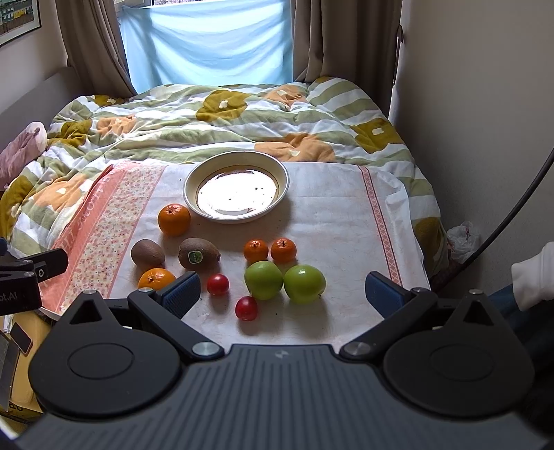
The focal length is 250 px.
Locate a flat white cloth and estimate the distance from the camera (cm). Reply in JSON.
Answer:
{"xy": [332, 225], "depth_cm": 44.7}

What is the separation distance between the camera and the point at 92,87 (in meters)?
1.297

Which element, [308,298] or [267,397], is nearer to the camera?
[267,397]

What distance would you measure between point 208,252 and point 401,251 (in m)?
0.311

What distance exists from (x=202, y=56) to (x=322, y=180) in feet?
4.730

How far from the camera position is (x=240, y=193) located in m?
0.494

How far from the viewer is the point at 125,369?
0.043 metres

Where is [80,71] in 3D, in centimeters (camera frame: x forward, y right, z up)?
(118.4, -138.7, 98.1)

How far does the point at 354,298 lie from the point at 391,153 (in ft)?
2.177

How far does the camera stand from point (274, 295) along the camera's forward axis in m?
0.333

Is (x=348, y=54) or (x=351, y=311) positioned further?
(x=348, y=54)

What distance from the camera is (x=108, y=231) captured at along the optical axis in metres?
0.435

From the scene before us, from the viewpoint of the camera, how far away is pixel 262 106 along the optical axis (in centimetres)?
103.9

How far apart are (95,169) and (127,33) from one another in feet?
3.679

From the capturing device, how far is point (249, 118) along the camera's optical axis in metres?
1.012

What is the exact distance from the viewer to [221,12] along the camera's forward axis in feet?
3.994

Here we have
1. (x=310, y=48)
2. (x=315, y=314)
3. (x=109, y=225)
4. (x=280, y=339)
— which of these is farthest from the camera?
(x=310, y=48)

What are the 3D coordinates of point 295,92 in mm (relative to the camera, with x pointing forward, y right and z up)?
(1269, 82, 636)
